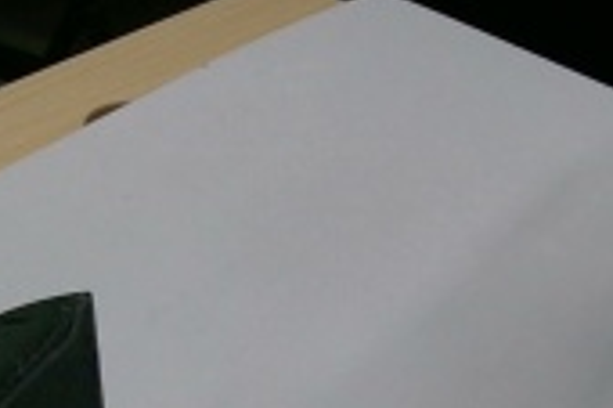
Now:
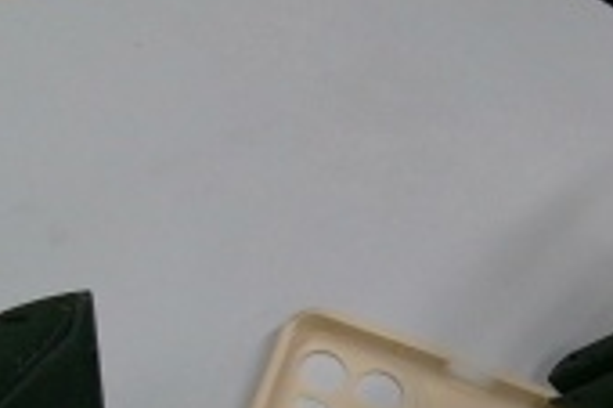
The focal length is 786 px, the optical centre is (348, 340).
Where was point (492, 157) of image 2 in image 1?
[466, 252]
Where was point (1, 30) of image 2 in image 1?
[7, 205]
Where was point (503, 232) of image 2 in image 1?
[481, 327]
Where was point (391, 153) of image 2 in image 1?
[369, 265]
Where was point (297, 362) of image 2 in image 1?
out of view
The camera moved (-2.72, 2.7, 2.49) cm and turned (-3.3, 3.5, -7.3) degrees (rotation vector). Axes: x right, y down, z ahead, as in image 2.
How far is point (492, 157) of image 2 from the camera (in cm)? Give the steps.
Same point in image 1: (466, 252)
Lens distortion: small
Corrected for the turn = (466, 252) rotated by (3.3, -3.5, 7.3) degrees = (431, 220)
Parallax in y = 220 - 157 = 63 px
Pixels from centre = 220 - 340 = -120 px
Depth = (focal length × move down - pixels from centre × move ahead) / parallax = (786 × 2.7 - (-120) × 2.49) / 63 = (2122.2 - (-298.8)) / 63 = 2421 / 63 = 38.4 cm
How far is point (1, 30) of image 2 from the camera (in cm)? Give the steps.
Same point in image 1: (7, 205)
Lens distortion: small
Corrected for the turn = (7, 205) rotated by (3.3, -3.5, 7.3) degrees = (-33, 106)
Parallax in y = 106 - 30 = 76 px
Pixels from centre = 106 - 340 = -234 px
Depth = (focal length × move down - pixels from centre × move ahead) / parallax = (786 × 2.7 - (-234) × 2.49) / 76 = (2122.2 - (-582.66)) / 76 = 2704.86 / 76 = 35.6 cm
